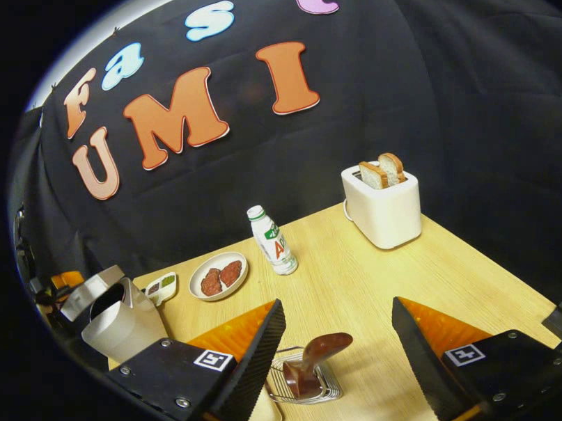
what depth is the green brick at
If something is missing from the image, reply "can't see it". can't see it
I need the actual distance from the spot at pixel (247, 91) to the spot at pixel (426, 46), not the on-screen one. about 72.8 centimetres
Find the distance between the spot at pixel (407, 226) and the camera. about 43.0 centimetres
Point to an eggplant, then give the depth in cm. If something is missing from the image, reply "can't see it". can't see it
